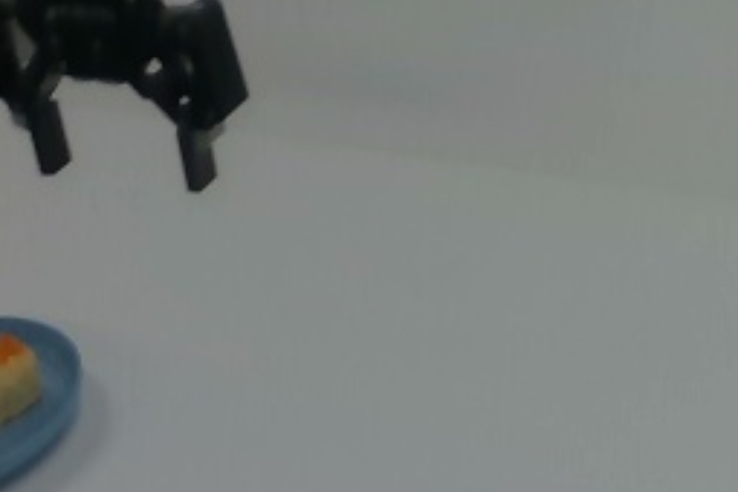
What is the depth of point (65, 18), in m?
0.896
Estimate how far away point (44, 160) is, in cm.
95.3
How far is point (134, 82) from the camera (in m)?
0.894
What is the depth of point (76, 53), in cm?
90.5
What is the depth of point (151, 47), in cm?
90.5
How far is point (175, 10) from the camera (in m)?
0.879
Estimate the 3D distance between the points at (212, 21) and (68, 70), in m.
0.088
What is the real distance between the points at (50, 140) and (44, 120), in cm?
1.3
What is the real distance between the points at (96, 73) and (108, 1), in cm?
4.5
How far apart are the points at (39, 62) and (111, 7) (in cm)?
5.7
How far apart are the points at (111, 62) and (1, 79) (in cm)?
8.6
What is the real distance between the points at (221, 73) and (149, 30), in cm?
4.3
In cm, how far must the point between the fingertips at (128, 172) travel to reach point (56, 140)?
4.6
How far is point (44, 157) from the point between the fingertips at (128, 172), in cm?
4.7
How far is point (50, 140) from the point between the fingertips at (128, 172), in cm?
4.7
